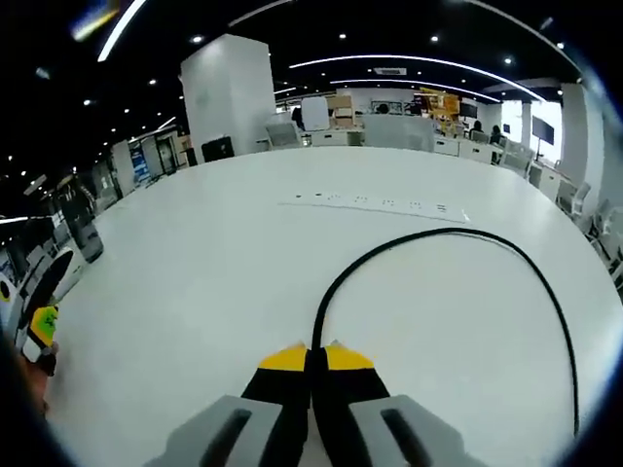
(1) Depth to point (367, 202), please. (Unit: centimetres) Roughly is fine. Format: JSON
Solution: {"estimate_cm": 30}
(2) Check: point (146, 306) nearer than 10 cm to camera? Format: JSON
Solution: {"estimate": false}
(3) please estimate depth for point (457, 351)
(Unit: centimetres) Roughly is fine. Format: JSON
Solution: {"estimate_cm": 10}
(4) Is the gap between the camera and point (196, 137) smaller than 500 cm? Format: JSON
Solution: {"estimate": true}
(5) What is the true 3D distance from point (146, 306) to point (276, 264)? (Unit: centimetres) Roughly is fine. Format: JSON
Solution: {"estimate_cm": 17}
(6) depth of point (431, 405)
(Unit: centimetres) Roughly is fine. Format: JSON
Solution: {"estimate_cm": 8}
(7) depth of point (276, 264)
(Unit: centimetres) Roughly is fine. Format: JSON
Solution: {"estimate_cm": 21}
